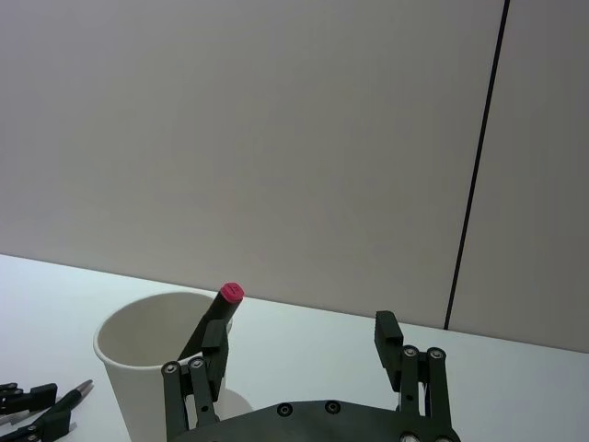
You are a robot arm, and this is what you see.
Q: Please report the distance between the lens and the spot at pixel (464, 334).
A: roughly 0.435 metres
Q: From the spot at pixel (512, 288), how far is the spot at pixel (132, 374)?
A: roughly 0.390 metres
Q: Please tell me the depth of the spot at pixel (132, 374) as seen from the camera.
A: roughly 0.221 metres
